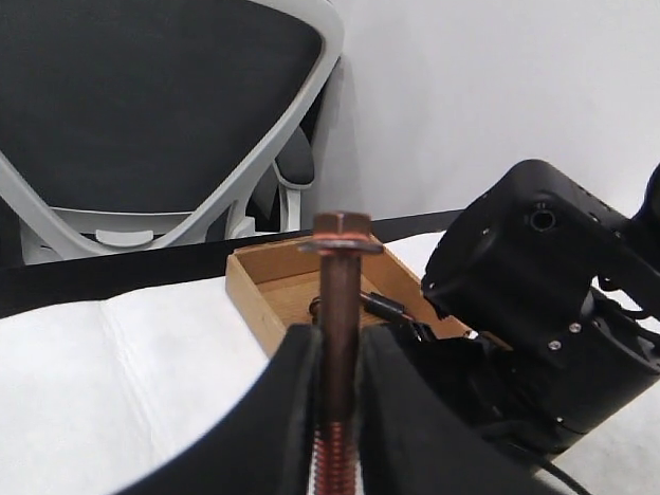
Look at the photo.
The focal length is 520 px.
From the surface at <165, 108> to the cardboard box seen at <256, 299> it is 0.34 m.
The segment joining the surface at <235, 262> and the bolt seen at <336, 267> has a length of 0.34 m.
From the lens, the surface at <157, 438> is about 0.34 m away.
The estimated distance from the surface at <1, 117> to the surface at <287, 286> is 0.40 m.
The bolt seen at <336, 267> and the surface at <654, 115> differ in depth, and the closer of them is the bolt seen at <336, 267>.
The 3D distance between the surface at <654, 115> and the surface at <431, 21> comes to 0.49 m.
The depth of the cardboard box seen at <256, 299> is 0.42 m.
